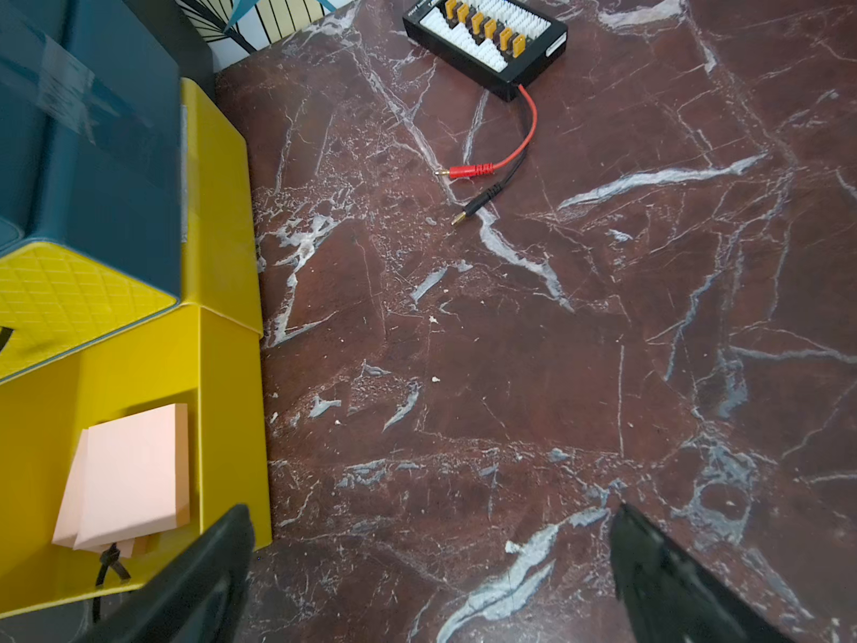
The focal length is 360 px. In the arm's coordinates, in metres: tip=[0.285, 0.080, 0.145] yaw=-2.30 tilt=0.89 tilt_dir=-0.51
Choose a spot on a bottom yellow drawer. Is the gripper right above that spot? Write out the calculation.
Bottom yellow drawer: pixel (214, 365)
Where the gripper would land: (488, 498)
Offset right in the picture ≈ -0.163 m
Offset up in the picture ≈ 0.071 m
Picture right, in the arm's axes = (cos(yaw), sin(yaw)) = (cos(-2.30), sin(-2.30)) = (-0.666, -0.746)
Picture up, in the arm's axes = (-sin(yaw), cos(yaw)) = (0.746, -0.666)
Move = offset right · picture right + offset up · picture up = -0.163 · (-0.666, -0.746) + 0.071 · (0.746, -0.666) = (0.162, 0.074) m
Goal = tip + move = (0.285, 0.080) + (0.162, 0.074) = (0.447, 0.154) m
Distance to move = √(0.162² + 0.074²) = 0.178 m
Lined up (within 0.02 m)? 0.178 ≥ 0.02, so no
